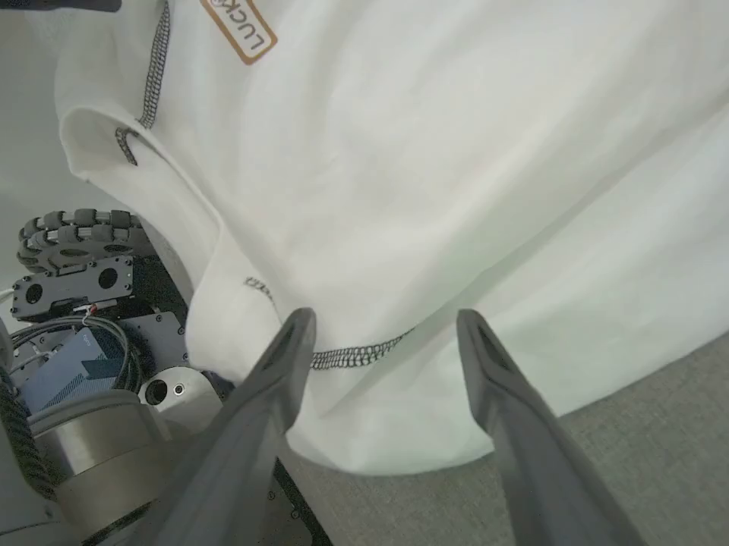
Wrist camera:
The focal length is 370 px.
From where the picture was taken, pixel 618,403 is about 13.0 centimetres away.
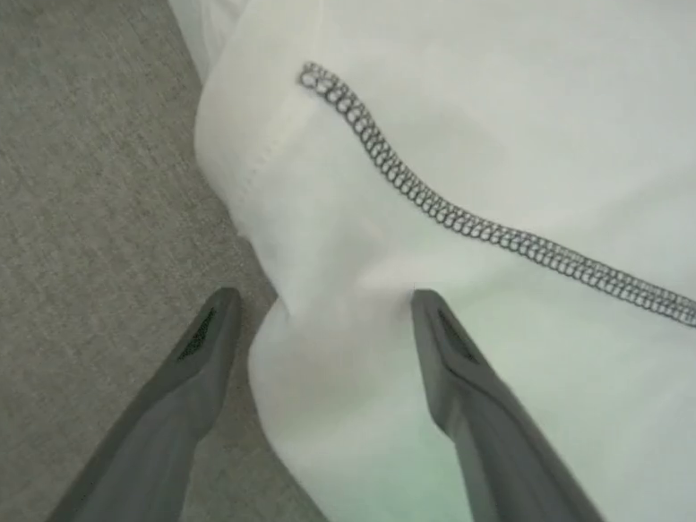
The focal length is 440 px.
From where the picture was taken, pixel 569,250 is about 13.0 centimetres away.
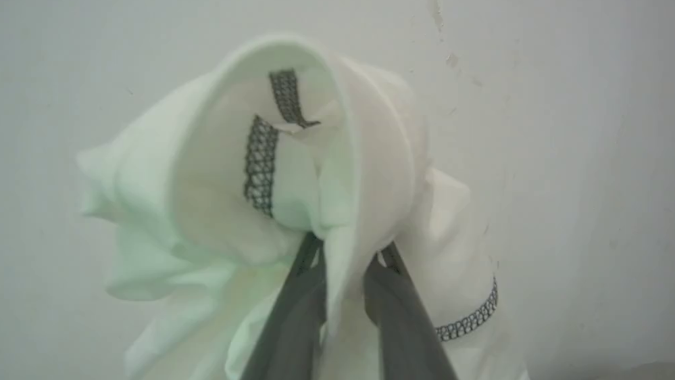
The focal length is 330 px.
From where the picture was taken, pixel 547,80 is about 43.4 centimetres away.
